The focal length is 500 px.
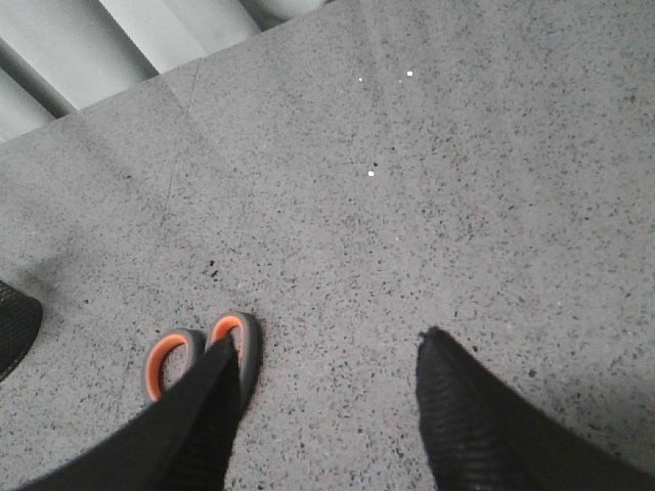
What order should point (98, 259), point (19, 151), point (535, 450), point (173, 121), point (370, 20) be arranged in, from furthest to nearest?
point (19, 151)
point (173, 121)
point (370, 20)
point (98, 259)
point (535, 450)

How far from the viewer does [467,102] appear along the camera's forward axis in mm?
349

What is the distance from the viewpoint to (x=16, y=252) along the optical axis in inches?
18.68

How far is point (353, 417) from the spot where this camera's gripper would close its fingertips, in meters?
0.14

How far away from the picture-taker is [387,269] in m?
0.29

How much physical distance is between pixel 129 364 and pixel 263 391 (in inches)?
4.29

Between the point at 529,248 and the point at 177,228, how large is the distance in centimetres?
26.2

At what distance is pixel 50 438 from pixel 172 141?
274mm

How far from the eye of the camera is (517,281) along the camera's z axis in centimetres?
25.5

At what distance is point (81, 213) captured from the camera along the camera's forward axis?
0.47 metres

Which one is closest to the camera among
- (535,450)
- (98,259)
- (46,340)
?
(535,450)

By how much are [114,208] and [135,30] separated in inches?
8.75

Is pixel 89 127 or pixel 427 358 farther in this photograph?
pixel 89 127

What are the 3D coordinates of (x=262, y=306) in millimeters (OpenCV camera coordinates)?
(-43, 45, 313)

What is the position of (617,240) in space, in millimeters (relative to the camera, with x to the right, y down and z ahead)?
(140, 3, 247)

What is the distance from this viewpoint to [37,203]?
0.52 metres

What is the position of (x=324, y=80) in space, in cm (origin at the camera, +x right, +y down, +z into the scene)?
(-0.6, -13.5, 43.9)

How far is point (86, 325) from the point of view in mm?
371

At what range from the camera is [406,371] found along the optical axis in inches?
9.83

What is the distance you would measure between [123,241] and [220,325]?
16.1cm

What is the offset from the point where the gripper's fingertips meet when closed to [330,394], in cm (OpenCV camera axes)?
(-0.1, 5.1, 14.2)

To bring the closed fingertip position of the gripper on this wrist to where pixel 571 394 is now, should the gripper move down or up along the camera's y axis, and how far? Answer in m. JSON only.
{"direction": "down", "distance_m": 0.036}

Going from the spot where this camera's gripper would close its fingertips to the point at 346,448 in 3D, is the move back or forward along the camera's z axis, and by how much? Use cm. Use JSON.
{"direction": "forward", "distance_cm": 12.2}

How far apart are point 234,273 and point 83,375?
12.2 cm

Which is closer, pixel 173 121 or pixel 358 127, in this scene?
pixel 358 127

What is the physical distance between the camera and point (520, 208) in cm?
28.0
